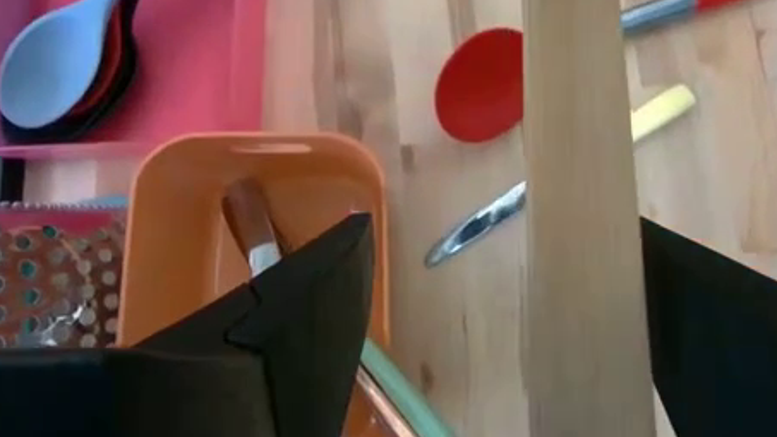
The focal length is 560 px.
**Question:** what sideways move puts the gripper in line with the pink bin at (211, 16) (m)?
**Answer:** left: 0.187 metres

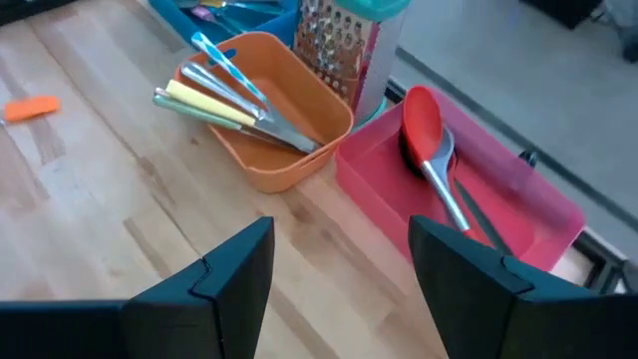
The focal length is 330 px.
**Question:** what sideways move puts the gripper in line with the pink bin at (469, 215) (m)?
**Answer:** right: 0.159 metres

